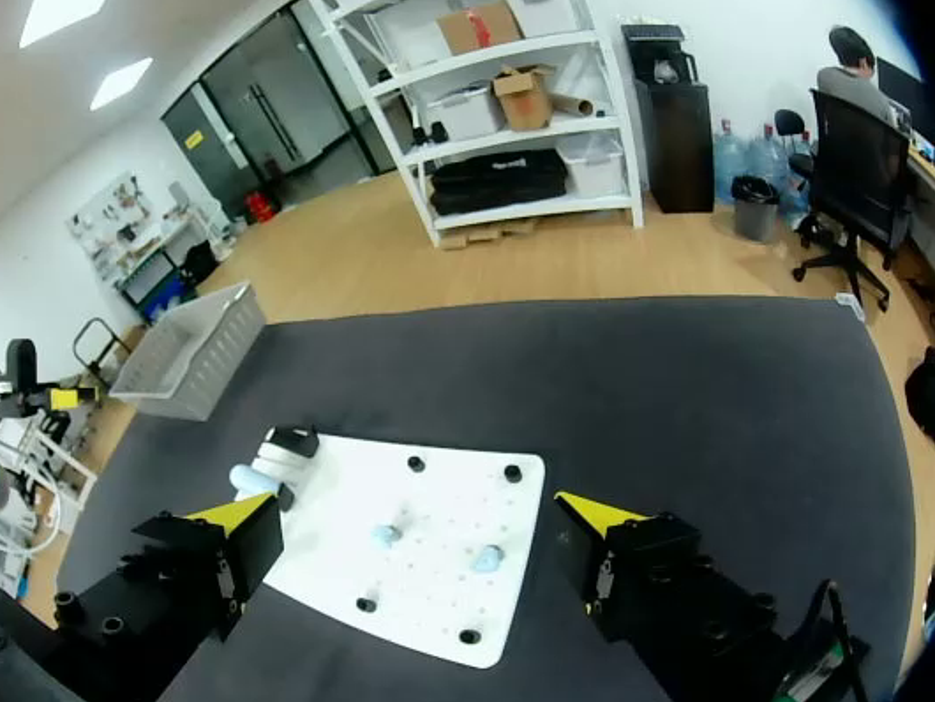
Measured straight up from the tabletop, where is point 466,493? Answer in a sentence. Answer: Its height is 0.0 cm.
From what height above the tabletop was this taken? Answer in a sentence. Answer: It's 26.0 cm up.
